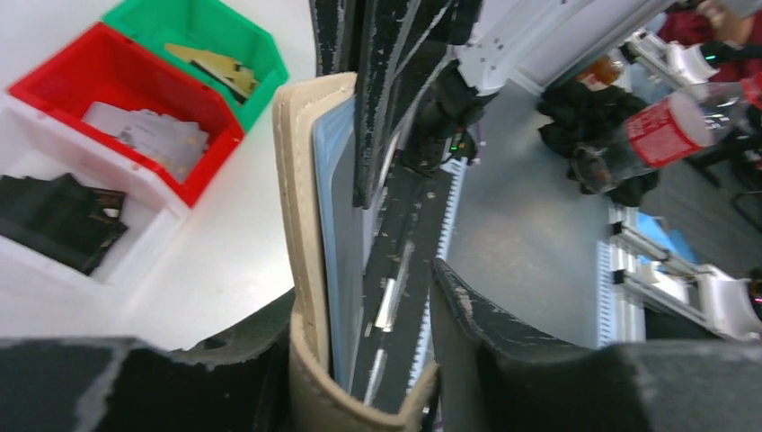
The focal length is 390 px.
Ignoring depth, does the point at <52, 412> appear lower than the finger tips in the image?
Yes

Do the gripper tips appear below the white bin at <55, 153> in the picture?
Yes

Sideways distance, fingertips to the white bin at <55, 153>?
Left: 34.1 cm

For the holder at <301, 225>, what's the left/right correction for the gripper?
Left: 1.6 cm

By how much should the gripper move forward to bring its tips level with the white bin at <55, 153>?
22.7 cm

